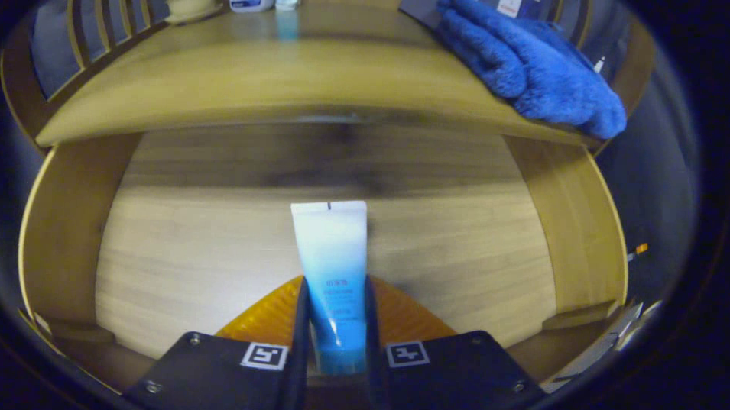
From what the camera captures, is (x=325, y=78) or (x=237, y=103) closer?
(x=237, y=103)

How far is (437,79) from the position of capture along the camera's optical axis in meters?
0.149

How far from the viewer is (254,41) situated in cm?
15.2

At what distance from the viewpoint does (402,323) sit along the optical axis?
0.094 m

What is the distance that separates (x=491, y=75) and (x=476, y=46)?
0.034 m

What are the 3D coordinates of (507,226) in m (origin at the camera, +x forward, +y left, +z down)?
(0.243, -0.157, 0.029)

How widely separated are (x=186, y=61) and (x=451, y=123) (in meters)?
0.202

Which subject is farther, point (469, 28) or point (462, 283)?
point (462, 283)

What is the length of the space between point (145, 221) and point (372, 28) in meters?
0.324

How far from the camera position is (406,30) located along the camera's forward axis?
0.210 m

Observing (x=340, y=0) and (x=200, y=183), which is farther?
(x=340, y=0)

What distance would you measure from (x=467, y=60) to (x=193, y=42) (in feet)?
0.846

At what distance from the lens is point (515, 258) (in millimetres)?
226

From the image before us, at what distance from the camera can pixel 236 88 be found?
0.113 m

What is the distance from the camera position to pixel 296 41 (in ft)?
0.514

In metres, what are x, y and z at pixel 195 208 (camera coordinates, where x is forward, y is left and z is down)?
(0.192, 0.155, 0.006)

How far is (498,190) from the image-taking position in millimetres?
264

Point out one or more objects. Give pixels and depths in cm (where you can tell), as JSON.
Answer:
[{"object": "open wooden drawer", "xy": [73, 224]}, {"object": "white-and-blue plastic tube", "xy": [331, 269]}, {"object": "tabletop", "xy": [272, 70], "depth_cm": 12.6}]
